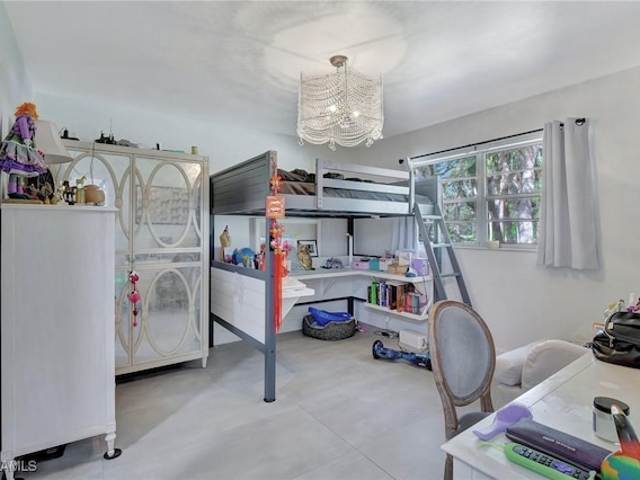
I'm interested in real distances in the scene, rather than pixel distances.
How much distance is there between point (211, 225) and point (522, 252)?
297cm

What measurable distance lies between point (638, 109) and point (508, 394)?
222 centimetres

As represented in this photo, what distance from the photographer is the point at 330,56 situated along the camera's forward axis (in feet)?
7.87

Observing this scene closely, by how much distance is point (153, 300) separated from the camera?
3007mm

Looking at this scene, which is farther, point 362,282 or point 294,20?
point 362,282

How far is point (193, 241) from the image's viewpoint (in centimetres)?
316

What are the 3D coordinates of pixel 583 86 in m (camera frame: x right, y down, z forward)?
(2.07, -1.21, 2.80)

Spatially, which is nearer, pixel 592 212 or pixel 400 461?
pixel 400 461

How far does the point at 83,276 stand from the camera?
187cm

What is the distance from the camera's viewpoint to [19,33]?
6.89 ft

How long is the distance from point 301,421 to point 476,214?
8.51 feet

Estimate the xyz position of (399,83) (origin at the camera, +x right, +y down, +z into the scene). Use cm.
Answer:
(64, -125, 285)

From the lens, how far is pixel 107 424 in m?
1.93

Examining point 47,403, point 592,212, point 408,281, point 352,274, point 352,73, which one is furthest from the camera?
point 352,274

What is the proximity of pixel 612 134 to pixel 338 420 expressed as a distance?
2879 millimetres

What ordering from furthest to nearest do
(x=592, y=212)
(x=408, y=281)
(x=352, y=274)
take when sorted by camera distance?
1. (x=352, y=274)
2. (x=408, y=281)
3. (x=592, y=212)

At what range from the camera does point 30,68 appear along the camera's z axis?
2531 mm

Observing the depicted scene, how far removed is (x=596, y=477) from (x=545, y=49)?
2.51m

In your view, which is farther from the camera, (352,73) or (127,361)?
(127,361)

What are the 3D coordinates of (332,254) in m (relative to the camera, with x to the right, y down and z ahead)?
(0.17, 0.19, 4.73)

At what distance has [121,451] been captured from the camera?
197 centimetres

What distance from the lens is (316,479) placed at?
5.73 feet

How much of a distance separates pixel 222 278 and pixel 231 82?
5.51 feet
